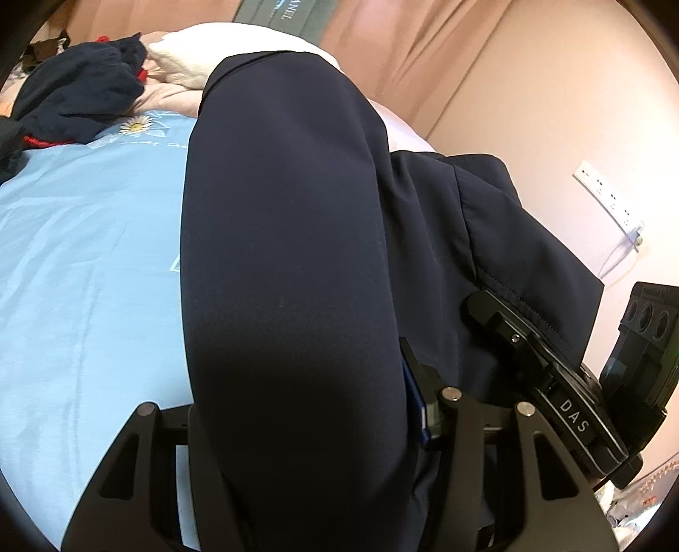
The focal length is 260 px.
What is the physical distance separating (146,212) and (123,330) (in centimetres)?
13.2

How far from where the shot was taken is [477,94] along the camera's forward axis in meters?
0.838

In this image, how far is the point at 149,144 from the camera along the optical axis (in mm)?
277

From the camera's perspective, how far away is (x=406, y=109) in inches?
38.48

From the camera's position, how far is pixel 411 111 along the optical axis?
38.90 inches

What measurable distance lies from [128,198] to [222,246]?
255mm

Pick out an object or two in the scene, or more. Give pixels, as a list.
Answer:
- navy garment (289, 254)
- blue floral sheet (85, 263)

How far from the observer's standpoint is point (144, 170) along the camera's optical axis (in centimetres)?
24.2

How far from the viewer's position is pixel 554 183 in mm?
691

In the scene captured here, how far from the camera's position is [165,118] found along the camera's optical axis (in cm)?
33.3

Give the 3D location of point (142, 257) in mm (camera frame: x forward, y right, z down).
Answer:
(175, -166, -19)

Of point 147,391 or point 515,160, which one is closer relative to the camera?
point 147,391

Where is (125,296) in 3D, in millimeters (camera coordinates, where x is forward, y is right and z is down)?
(149, -162, 12)

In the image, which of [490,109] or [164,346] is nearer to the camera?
[164,346]

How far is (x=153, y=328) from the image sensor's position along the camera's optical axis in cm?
14.7

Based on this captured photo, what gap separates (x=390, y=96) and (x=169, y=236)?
1082 mm

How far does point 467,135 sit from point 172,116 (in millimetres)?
1131
